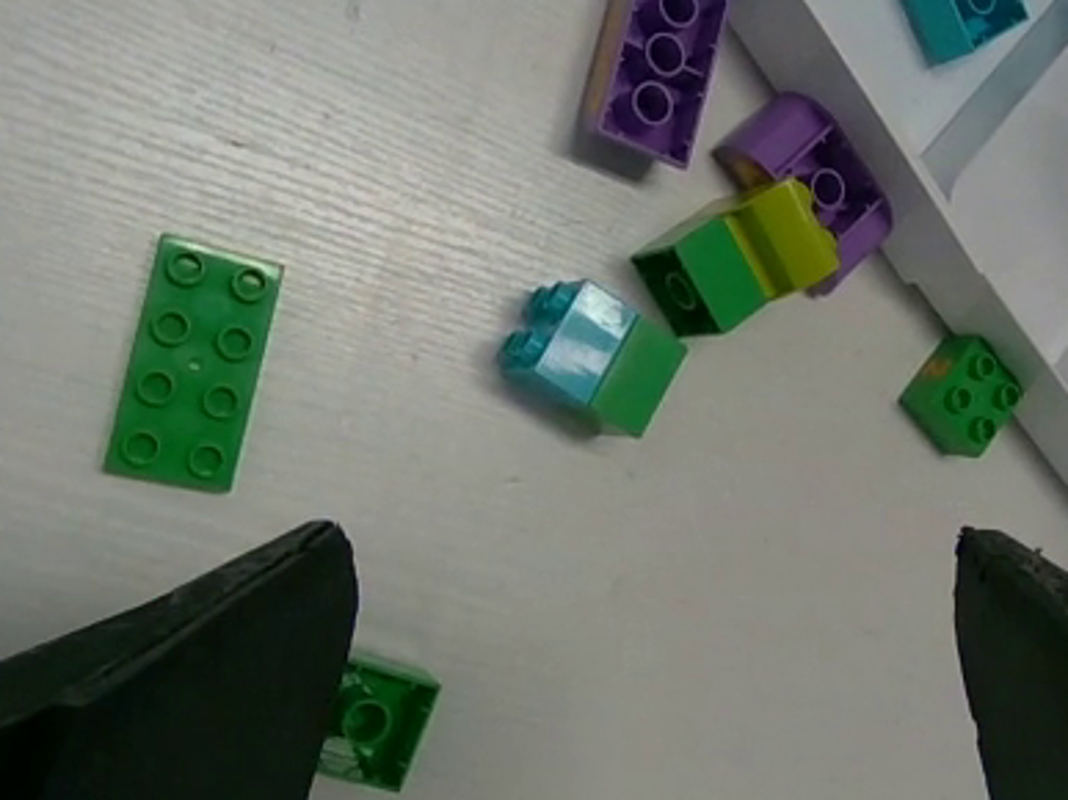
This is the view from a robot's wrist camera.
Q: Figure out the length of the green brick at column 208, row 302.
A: approximately 62 mm
